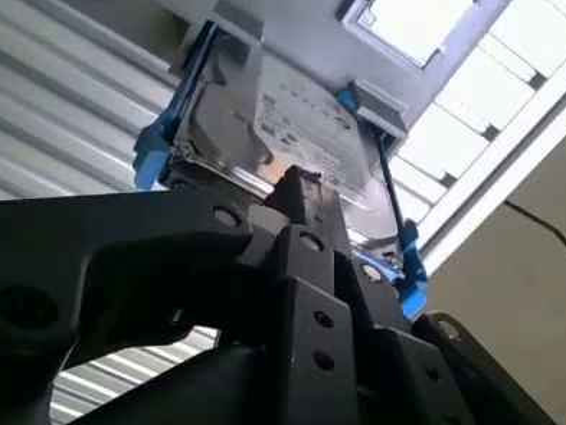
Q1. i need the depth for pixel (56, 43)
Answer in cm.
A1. Estimated at 32 cm.

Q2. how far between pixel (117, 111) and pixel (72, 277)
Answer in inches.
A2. About 11 in.

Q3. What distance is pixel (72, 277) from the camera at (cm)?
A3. It's about 7 cm away.

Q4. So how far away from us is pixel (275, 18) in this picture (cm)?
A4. Its depth is about 31 cm.

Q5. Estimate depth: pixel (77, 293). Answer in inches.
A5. It's 3 in away.

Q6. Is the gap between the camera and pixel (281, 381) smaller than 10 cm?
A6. Yes.

